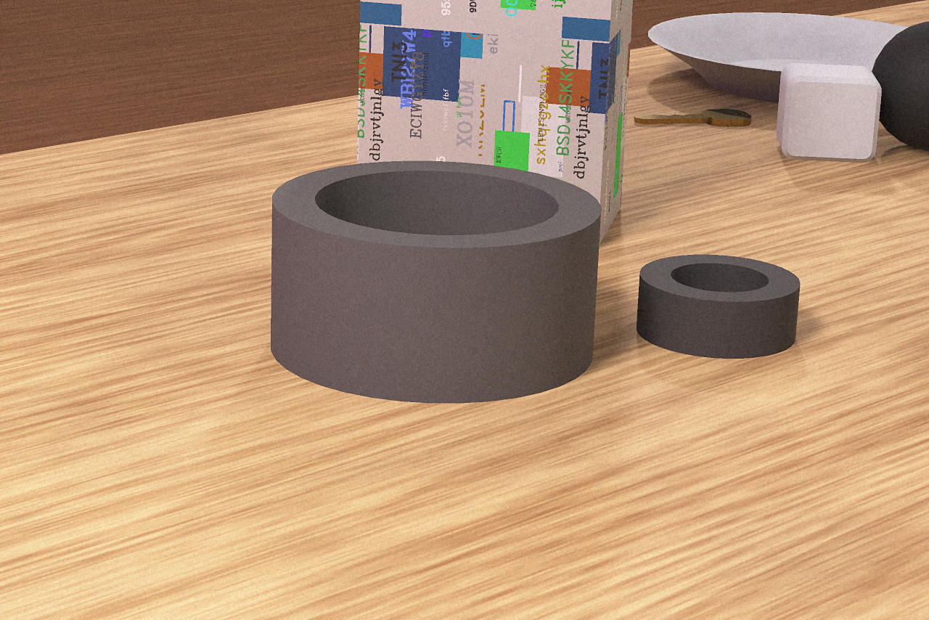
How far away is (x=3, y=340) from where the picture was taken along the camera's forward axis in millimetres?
705

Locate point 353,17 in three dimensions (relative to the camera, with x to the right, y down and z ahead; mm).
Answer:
(-221, -586, 4495)

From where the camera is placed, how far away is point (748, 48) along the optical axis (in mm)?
1160

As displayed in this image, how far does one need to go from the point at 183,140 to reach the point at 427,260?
0.335 meters

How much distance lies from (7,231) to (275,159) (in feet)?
0.490

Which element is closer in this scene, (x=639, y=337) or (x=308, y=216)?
(x=308, y=216)

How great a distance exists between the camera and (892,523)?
1.940 ft

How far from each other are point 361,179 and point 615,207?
165 millimetres

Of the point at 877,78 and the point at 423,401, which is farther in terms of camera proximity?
the point at 877,78

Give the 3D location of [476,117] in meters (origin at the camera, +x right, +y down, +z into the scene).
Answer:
(0.004, -0.070, 0.821)

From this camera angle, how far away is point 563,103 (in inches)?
31.97

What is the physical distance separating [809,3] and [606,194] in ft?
13.458

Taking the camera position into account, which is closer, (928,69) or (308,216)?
(308,216)

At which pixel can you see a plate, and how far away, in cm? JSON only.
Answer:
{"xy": [768, 46], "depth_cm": 116.4}

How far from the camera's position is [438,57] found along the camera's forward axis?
0.817m

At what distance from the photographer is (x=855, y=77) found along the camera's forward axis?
0.958m

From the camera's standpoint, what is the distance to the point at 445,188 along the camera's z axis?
29.00 inches

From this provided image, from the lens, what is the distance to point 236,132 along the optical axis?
0.979 metres
